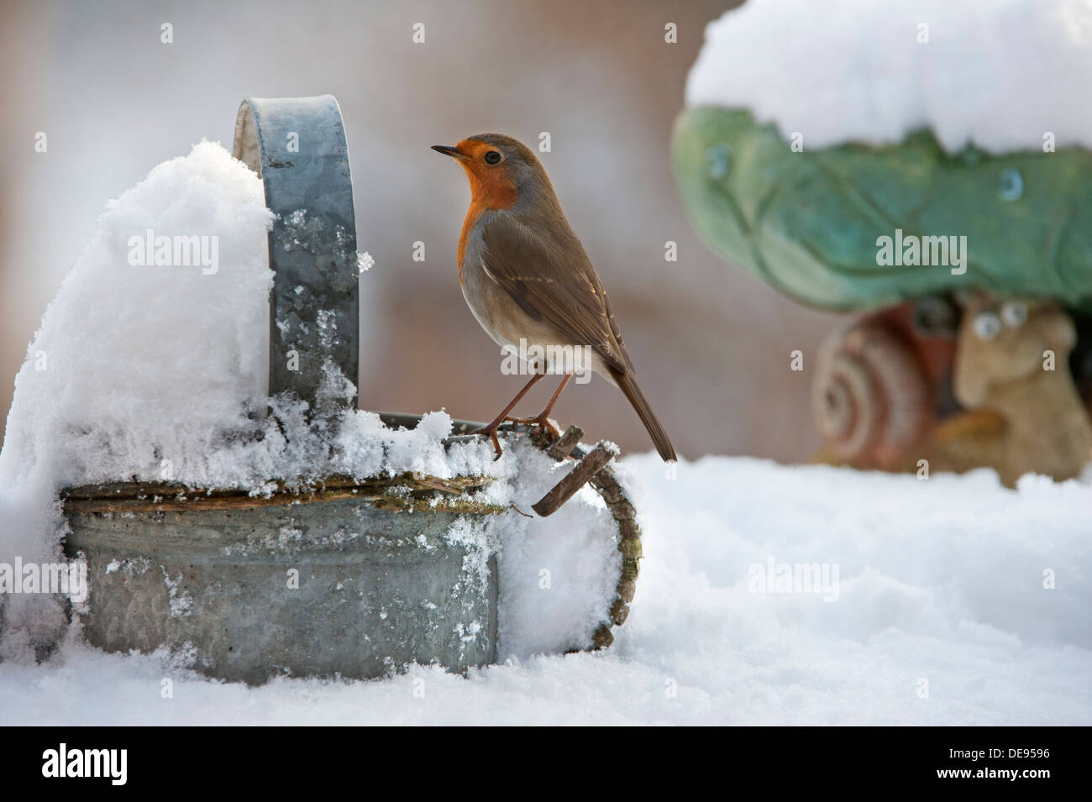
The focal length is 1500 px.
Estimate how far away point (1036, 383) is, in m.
0.81
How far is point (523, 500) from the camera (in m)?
0.51
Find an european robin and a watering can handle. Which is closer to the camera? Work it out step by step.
European robin: pixel (535, 276), depth ≈ 54.3 cm
Watering can handle: pixel (306, 241), depth ≈ 44.5 cm
Compare the depths: 44.5 < 54.3
Closer: watering can handle
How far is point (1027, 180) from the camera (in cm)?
75.9
